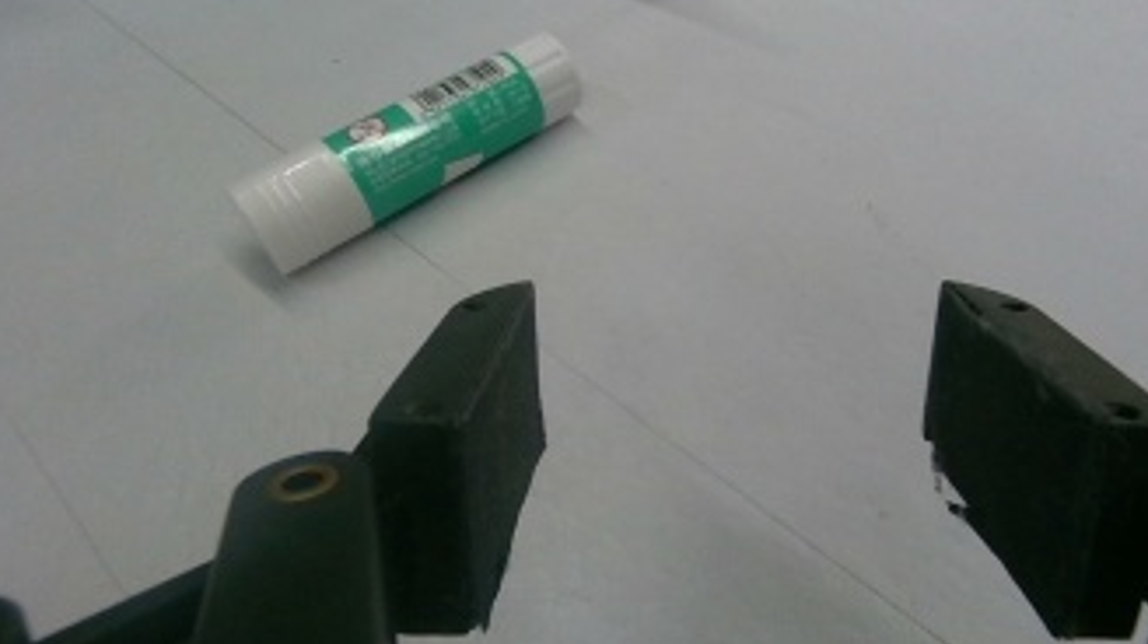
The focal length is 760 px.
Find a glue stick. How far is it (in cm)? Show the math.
Position in the image: (355, 176)
Endpoints: (256, 232), (568, 59)
Span in the image = √((568 - 256)² + (232 - 59)²) = 357 px
True span ≈ 9.4 cm
Depth = focal length · true span / span in the image = 760 · 9.4 / 357 = 20.0 cm
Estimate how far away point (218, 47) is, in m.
0.27
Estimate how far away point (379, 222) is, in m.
0.21
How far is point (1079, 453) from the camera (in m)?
0.07
